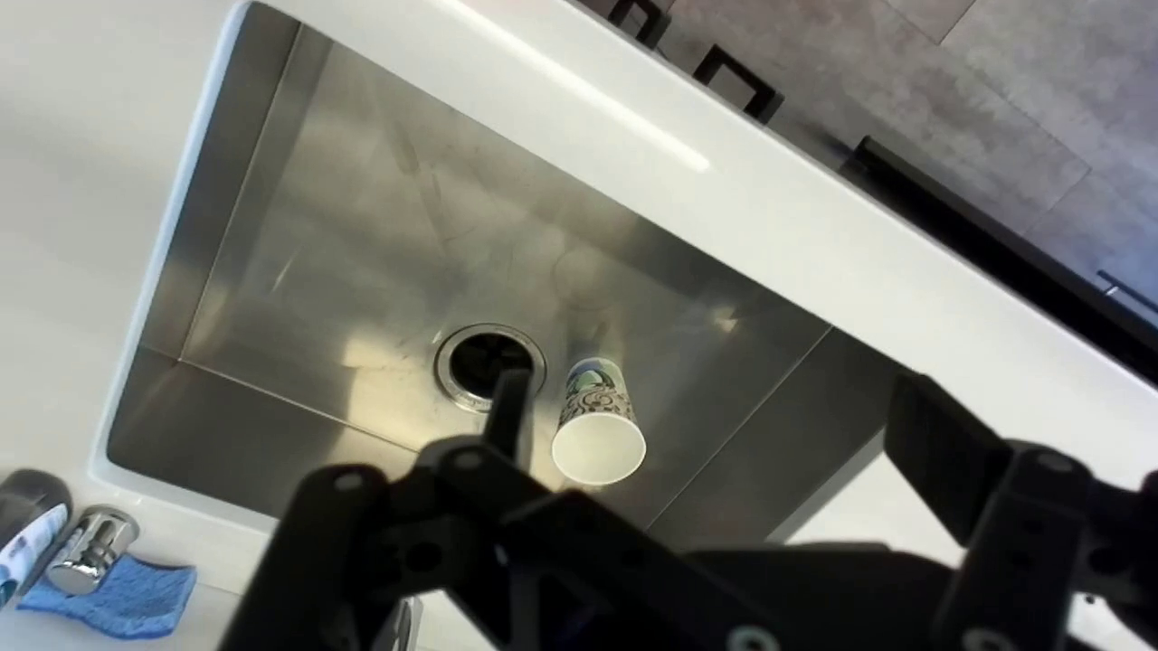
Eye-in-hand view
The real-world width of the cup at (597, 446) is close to 8.1 centimetres.
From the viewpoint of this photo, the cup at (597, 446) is 66.3 centimetres away.
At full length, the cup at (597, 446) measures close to 12.3 centimetres.
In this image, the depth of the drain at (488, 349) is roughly 69.3 centimetres.
